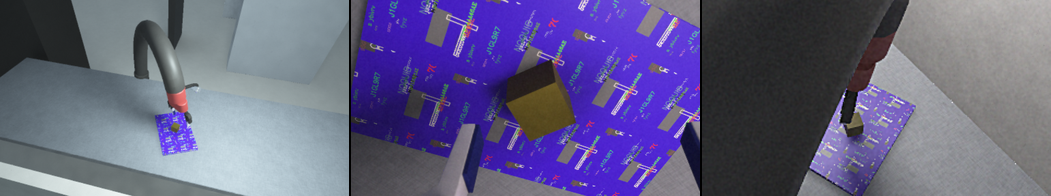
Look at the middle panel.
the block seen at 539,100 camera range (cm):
18
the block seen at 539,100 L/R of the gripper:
left
